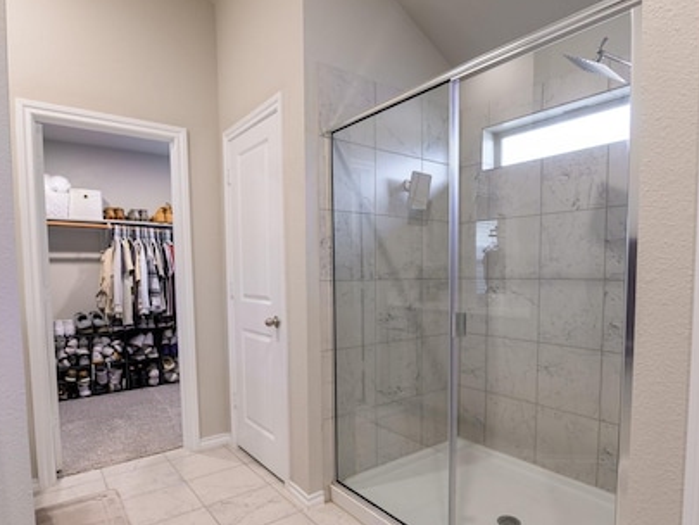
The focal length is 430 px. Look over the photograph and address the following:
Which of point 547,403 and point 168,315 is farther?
point 168,315

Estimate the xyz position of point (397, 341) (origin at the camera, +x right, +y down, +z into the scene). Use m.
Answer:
(0.29, 0.47, 2.44)

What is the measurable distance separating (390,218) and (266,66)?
1.05m

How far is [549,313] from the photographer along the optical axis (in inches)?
90.4

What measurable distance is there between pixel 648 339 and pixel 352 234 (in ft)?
5.34

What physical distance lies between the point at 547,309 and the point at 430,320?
663mm

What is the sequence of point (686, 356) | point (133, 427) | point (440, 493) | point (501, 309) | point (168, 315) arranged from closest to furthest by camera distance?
point (686, 356)
point (440, 493)
point (501, 309)
point (133, 427)
point (168, 315)

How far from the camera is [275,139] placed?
7.91ft

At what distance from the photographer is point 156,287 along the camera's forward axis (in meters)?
4.57

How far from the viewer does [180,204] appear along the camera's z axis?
2.88m

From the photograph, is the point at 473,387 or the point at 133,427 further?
the point at 133,427

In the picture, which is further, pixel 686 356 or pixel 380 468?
pixel 380 468

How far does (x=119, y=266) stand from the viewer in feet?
14.4

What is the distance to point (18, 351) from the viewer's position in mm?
1094

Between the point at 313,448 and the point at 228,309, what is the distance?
47.5 inches

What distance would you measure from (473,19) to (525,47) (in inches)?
47.3

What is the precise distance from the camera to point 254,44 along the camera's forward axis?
2.60 meters

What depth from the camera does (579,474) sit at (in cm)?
212

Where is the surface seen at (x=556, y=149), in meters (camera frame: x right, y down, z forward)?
(1.12, -0.59, 2.26)

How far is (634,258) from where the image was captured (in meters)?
1.05

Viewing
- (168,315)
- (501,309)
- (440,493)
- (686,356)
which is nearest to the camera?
(686,356)

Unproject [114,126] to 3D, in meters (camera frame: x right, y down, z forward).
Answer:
(-1.33, -0.76, 2.71)

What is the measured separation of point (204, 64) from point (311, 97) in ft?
3.84
